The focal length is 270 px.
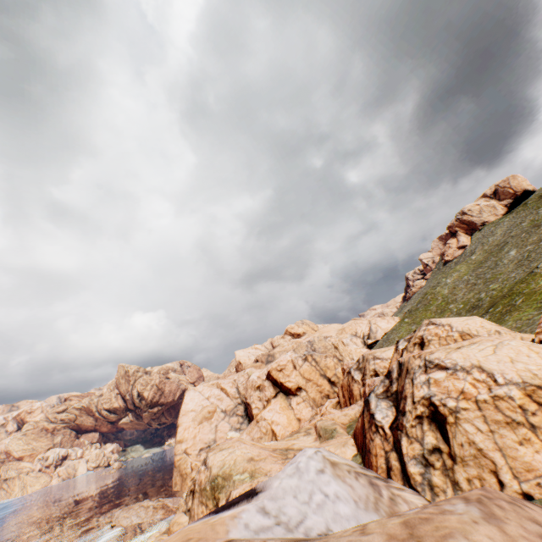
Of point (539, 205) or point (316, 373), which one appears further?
point (539, 205)

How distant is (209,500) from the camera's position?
24.7 m

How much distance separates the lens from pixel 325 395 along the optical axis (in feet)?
205

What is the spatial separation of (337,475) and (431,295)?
80.8 metres

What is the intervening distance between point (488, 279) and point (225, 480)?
67.1 meters

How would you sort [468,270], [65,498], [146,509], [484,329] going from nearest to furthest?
[484,329], [146,509], [468,270], [65,498]

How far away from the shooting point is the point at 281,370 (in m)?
65.9

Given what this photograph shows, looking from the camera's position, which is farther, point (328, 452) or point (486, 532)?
point (328, 452)

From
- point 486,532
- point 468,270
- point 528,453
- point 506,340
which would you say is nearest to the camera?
point 486,532

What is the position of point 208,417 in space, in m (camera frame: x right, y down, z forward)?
(-15.79, 37.06, 68.75)

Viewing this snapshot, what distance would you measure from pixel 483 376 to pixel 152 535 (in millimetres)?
38594

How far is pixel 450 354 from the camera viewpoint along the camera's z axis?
1507cm

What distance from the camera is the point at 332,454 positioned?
22.4ft

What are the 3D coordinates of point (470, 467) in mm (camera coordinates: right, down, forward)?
(8728, 8580, 11859)

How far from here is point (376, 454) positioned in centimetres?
1608

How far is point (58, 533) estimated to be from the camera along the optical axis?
4912cm

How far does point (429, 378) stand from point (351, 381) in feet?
111

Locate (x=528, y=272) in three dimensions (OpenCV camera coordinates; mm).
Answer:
(44486, 219, 46750)

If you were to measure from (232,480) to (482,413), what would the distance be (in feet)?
72.1

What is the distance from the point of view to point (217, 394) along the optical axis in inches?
2881

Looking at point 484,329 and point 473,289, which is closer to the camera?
point 484,329

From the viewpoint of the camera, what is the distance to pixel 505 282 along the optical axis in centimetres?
5262

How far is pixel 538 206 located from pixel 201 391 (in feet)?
352
